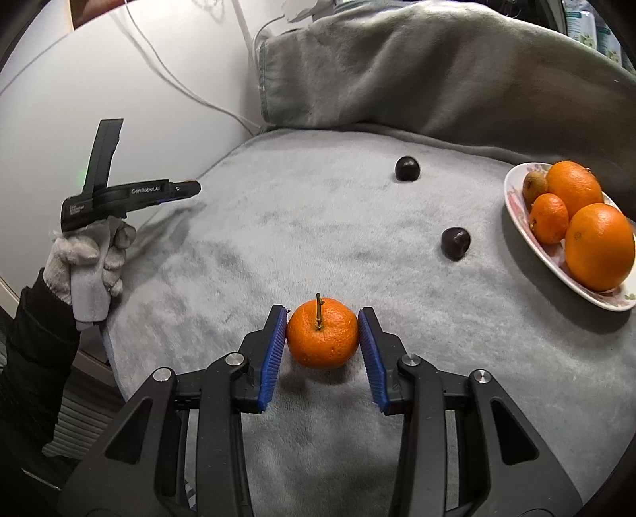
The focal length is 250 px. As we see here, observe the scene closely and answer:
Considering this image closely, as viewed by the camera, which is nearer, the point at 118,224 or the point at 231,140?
the point at 118,224

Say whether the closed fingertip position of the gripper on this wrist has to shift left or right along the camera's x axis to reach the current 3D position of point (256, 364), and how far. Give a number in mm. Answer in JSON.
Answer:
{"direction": "left", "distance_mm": 23}

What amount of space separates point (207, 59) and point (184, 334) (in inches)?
17.54

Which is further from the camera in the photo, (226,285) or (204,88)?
(204,88)

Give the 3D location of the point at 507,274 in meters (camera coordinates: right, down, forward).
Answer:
(0.136, 0.017, 0.140)

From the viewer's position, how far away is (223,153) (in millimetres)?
421

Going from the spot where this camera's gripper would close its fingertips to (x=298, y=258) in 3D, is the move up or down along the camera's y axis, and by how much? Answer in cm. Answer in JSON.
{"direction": "up", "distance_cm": 3.1}

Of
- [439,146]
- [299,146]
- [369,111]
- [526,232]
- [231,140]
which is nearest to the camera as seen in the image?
[526,232]

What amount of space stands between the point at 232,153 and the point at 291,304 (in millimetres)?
359

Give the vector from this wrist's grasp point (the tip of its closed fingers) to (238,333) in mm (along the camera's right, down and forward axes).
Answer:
(-58, 21, 29)

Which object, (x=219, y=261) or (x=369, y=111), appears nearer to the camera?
(x=219, y=261)

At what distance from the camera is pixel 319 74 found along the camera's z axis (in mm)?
315

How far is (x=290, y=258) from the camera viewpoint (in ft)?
0.66

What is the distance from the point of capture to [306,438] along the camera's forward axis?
0.334ft

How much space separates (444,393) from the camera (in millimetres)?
64

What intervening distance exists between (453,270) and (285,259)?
0.432 feet

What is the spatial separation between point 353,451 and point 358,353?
0.06 m

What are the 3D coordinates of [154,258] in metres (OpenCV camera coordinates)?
(-0.201, 0.009, 0.249)

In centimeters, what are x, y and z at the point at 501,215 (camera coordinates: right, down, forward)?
(16.7, -3.3, 17.8)

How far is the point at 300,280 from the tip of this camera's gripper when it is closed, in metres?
0.06

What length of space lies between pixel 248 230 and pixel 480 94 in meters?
0.31

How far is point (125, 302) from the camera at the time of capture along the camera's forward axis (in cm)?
20.7

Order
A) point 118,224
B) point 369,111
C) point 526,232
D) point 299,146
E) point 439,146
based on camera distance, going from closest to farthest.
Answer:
1. point 526,232
2. point 118,224
3. point 439,146
4. point 369,111
5. point 299,146

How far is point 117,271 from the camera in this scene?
19.8 centimetres

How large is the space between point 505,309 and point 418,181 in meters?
0.16

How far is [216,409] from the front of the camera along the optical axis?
0.05 metres

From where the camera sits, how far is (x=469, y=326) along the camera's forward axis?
125 mm
